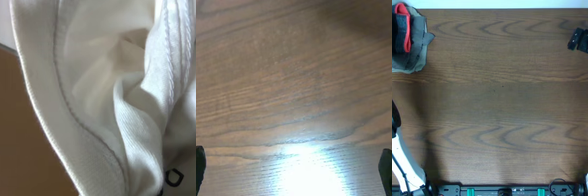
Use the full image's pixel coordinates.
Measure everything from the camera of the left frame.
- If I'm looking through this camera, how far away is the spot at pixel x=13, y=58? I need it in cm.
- Depth: 36.7 centimeters.
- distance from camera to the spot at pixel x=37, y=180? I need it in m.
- About 0.335 meters.
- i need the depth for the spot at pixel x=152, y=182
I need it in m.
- About 0.070 meters from the camera.
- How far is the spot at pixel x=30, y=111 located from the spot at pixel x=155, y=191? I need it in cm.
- My estimate is 32.1 centimeters.
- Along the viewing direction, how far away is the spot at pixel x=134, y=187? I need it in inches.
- It's roughly 2.8 inches from the lens.
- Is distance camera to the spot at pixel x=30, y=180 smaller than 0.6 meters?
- Yes.
